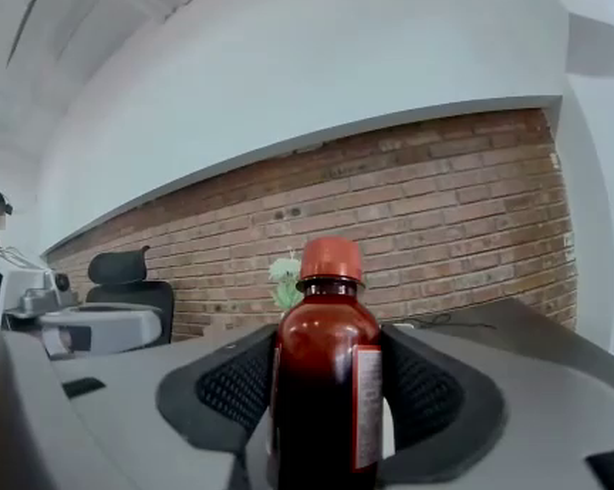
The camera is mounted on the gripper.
- the small bottle at x=323, y=399 distance to camera: 8 centimeters
- distance from camera to the spot at pixel x=462, y=105: 49 centimeters
- camera range gap the spot at pixel x=337, y=155 over the spot at pixel x=353, y=247: 65 centimeters
